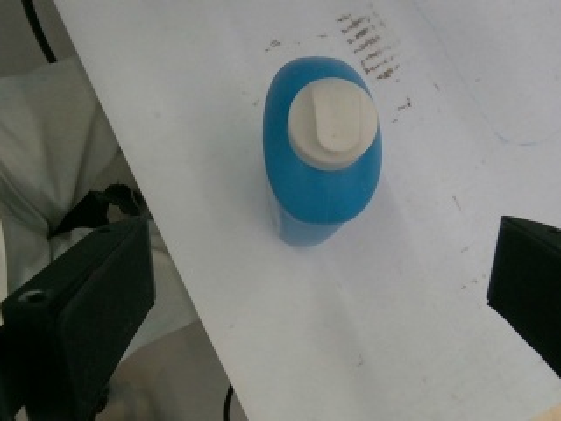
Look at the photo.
Figure out whether the point at (x=298, y=220) or the point at (x=223, y=121) is nearer the camera.
The point at (x=298, y=220)
How far off is the point at (x=48, y=199) from whoever took this picture? No need to be exact.
About 48 centimetres
Is it the point at (x=106, y=155) or the point at (x=223, y=53) that's closer to the camera?
The point at (x=223, y=53)
Can you tell how far the point at (x=355, y=372) is from the camera? No need to be exact.
About 31 centimetres
How far apart, point to point, are the point at (x=65, y=21) and the point at (x=106, y=155)? No need to be exact.
About 19 centimetres
Find the distance between the point at (x=65, y=21) and the camera. No need to be exact.
About 35 centimetres
